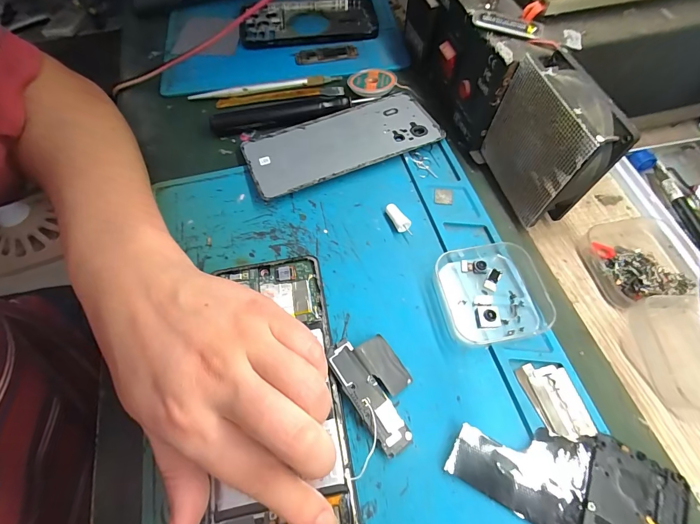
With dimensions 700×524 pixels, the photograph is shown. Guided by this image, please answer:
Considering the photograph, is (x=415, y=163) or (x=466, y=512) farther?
(x=415, y=163)

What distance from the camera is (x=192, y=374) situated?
0.151 metres

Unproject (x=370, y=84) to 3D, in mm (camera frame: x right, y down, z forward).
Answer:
(18, -159, 310)

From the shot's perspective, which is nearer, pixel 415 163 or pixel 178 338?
pixel 178 338

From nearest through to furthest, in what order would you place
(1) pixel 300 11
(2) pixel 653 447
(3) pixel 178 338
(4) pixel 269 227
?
(3) pixel 178 338 < (2) pixel 653 447 < (4) pixel 269 227 < (1) pixel 300 11

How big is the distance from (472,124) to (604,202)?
120mm

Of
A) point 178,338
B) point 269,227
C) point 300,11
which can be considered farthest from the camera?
point 300,11

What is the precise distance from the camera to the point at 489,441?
7.31 inches

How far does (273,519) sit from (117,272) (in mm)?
145

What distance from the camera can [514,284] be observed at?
22.8 centimetres

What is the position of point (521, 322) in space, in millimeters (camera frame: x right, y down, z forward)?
(108, 38, 217)

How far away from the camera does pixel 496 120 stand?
9.82 inches

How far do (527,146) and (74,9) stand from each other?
1045 millimetres

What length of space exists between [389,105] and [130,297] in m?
0.256

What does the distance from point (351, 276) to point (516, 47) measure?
17.9cm

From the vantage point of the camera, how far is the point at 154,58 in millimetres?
368

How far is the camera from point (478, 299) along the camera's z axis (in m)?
0.223

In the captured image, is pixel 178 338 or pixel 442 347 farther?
pixel 442 347

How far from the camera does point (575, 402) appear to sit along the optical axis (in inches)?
7.71

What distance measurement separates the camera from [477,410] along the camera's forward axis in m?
0.198

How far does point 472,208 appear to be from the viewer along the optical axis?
0.848 feet

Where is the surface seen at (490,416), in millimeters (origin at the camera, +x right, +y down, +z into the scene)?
(79, 88, 195)

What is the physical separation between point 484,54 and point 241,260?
0.710 ft
